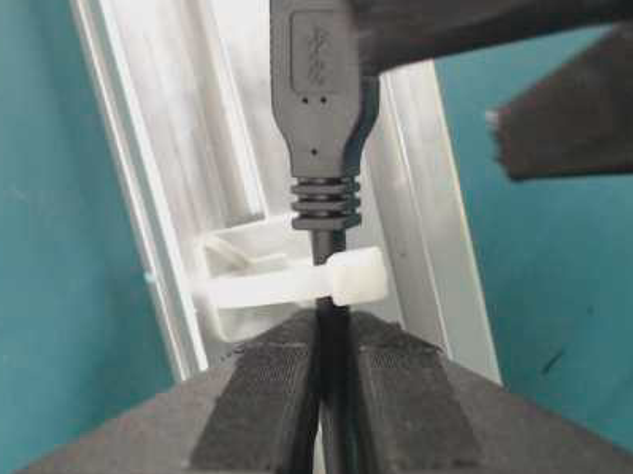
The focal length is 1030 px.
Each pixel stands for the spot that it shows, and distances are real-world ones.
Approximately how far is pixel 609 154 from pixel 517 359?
8.9 cm

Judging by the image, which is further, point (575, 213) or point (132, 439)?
point (575, 213)

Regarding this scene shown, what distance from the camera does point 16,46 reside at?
19.1 centimetres

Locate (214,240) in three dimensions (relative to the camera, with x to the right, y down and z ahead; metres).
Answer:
(-0.017, 0.001, 0.172)

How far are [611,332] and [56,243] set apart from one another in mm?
131

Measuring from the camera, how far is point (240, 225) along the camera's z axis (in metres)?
0.174

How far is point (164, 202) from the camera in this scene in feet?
0.576

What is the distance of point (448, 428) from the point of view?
100mm

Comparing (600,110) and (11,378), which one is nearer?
(600,110)

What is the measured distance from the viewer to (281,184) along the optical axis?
181 millimetres

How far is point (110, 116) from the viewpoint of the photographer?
0.192 metres

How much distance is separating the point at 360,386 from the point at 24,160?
0.311 feet

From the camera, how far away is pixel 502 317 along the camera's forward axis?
0.233 m

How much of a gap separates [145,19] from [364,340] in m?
0.074

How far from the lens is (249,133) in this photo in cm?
18.1

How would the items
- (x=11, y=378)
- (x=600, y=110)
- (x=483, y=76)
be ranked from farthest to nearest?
(x=483, y=76), (x=11, y=378), (x=600, y=110)

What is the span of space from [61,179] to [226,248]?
0.042m

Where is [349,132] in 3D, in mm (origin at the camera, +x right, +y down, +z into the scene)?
(4, -13, 134)

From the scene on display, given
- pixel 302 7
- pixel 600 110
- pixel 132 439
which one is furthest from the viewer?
pixel 600 110

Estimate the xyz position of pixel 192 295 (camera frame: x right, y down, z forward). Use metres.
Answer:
(-0.021, 0.010, 0.175)

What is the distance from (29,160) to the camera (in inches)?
7.59

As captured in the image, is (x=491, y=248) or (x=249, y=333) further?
(x=491, y=248)
